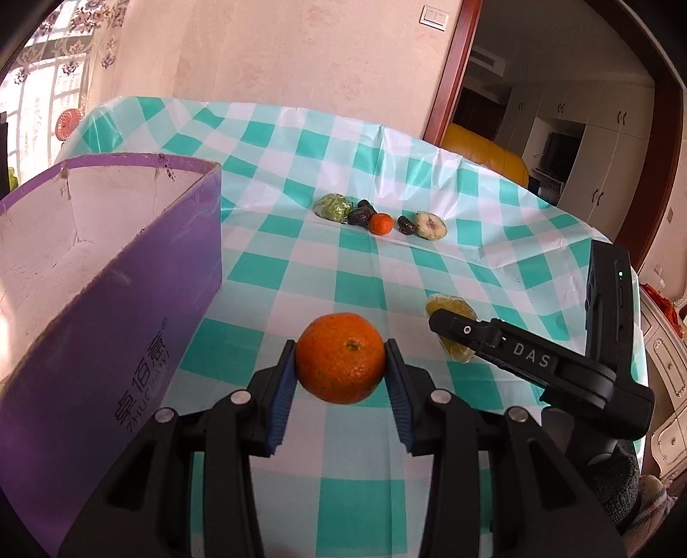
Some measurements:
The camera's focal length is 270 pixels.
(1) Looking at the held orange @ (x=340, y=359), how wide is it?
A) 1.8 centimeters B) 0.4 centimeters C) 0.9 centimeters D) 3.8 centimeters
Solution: D
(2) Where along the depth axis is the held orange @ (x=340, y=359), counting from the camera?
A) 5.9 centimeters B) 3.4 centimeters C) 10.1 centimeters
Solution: C
